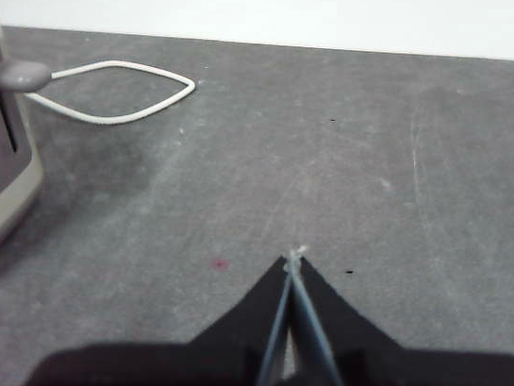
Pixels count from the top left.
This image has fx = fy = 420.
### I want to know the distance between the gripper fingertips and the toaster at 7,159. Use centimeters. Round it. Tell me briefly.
The toaster at 7,159 sits 23 centimeters from the gripper's fingertips.

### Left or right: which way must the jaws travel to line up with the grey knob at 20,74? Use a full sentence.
To center on the grey knob at 20,74, the arm must translate left.

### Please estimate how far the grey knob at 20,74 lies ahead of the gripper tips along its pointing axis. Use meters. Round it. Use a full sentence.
Counting only the direction the gripper points, the grey knob at 20,74 is ahead of the jaw tips by 0.16 meters.

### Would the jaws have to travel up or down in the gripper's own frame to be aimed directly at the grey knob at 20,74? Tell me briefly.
It's up.

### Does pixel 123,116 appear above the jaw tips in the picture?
Yes.

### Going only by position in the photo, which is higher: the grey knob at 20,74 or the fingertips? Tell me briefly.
In the photo, the grey knob at 20,74 appears higher than the fingertips.

